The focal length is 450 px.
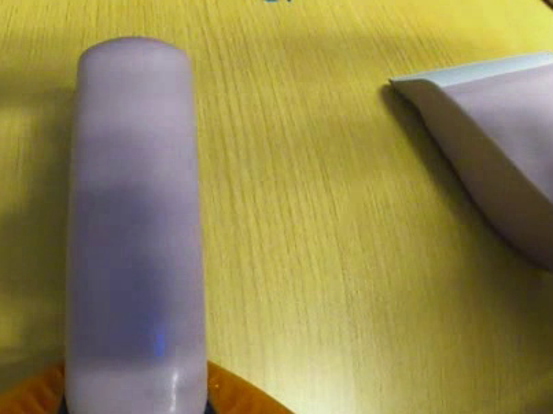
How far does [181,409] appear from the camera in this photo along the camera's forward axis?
0.100 meters

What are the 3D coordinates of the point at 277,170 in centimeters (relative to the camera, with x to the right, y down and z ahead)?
(0.1, -1.7, 18.1)

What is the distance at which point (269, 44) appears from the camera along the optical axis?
209 mm

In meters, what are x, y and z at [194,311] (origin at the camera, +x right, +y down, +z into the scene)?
(-0.020, 0.032, 0.112)

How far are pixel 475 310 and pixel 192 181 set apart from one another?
147 mm

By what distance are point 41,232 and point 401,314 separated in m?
0.147

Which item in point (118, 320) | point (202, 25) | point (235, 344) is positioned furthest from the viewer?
point (202, 25)

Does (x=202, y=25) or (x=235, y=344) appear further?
(x=202, y=25)

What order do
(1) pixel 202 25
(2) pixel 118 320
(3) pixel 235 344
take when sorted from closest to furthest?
(2) pixel 118 320 < (3) pixel 235 344 < (1) pixel 202 25

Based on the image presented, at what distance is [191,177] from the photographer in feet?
0.409

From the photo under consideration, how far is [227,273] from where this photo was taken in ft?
0.520

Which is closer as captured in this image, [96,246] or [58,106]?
[96,246]

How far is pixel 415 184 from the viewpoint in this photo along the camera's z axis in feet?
0.653

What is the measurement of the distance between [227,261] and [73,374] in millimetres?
76

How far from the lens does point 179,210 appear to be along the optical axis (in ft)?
0.383

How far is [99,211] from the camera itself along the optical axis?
4.26 inches

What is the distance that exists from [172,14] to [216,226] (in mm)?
129

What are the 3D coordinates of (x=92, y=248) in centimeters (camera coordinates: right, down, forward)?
(-4.7, 1.3, 10.5)

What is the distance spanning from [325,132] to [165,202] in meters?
0.103

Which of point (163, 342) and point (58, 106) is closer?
point (163, 342)

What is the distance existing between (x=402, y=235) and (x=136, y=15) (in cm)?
17.4

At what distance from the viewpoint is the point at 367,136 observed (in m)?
0.202

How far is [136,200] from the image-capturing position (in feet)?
0.364
